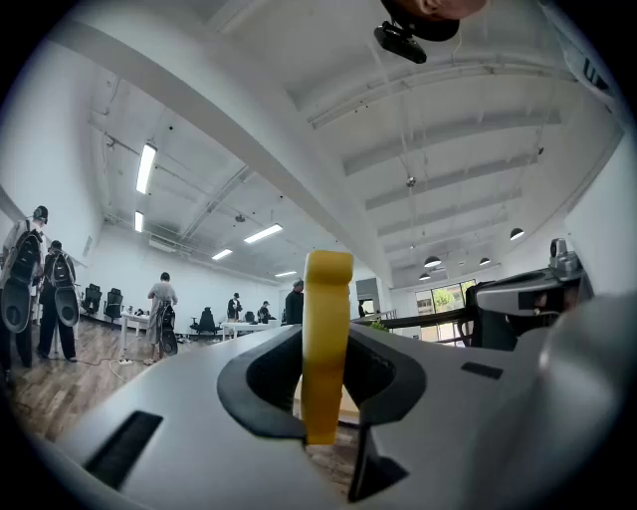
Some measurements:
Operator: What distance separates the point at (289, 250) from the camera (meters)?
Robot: 6.322 meters
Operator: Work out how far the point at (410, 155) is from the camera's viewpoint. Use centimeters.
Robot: 243.8 centimeters
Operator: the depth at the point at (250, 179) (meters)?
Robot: 2.894 meters
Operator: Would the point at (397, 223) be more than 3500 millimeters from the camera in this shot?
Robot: yes
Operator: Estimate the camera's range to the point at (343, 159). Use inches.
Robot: 103.7 inches
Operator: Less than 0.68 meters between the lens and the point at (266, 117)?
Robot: no
